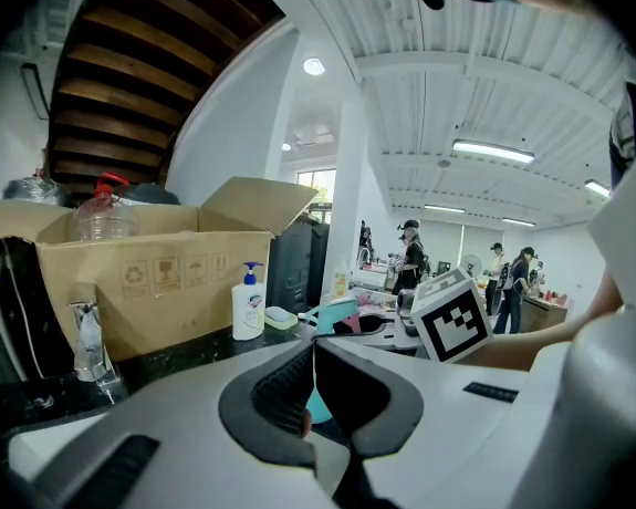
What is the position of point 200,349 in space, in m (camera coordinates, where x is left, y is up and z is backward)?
(0.266, -0.216, -0.300)

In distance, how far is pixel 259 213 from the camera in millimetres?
567

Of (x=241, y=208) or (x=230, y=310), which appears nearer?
(x=230, y=310)

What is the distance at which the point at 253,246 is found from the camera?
0.42m

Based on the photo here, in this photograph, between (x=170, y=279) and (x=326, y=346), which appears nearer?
(x=326, y=346)

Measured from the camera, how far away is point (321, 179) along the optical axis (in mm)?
3475

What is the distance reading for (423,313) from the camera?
12.4 centimetres

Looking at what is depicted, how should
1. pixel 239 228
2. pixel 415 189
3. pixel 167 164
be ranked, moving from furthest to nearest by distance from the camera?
pixel 415 189 → pixel 167 164 → pixel 239 228

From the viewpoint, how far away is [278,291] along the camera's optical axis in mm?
1060

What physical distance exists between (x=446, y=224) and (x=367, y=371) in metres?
5.17

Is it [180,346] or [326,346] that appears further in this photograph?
[180,346]

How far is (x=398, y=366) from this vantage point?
6.6 cm

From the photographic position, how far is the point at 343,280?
3.002 ft

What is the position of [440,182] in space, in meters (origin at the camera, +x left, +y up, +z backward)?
(-2.860, 1.693, -3.249)

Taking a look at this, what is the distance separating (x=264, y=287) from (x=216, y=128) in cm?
129.7

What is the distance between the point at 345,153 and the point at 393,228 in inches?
131.97

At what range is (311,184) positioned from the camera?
3.57 metres

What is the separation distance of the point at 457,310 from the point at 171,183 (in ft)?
7.25

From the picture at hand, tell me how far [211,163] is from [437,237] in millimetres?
4955

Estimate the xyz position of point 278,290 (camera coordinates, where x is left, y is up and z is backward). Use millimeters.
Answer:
(260, -236, -1059)

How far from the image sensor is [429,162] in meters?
2.42

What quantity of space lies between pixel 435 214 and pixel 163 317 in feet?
16.99

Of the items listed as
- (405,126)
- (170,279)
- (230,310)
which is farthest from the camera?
(405,126)
